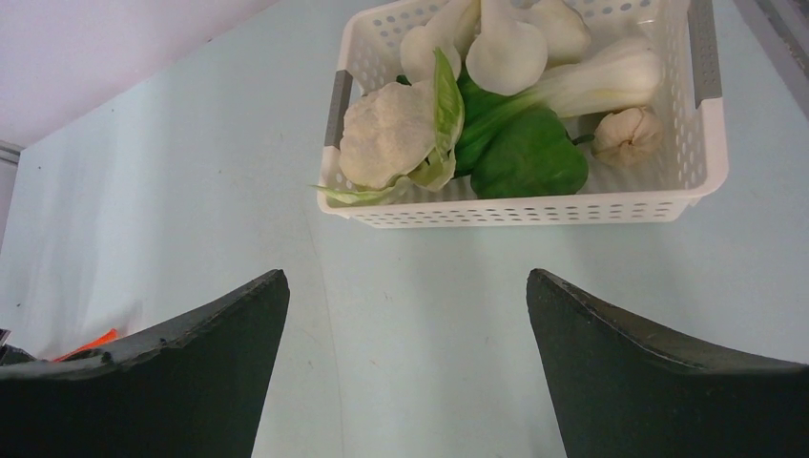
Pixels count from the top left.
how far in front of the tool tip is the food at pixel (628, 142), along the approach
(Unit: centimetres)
Approx. 16.4 cm
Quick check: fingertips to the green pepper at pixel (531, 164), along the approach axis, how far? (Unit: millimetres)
Approx. 145 mm
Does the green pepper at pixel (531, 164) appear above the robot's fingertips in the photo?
Yes
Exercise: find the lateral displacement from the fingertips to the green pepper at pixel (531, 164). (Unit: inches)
3.6 in to the right
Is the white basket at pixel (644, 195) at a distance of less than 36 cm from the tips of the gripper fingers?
Yes
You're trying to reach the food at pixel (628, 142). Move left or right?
Right
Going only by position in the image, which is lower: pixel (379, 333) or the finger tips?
Pixel (379, 333)
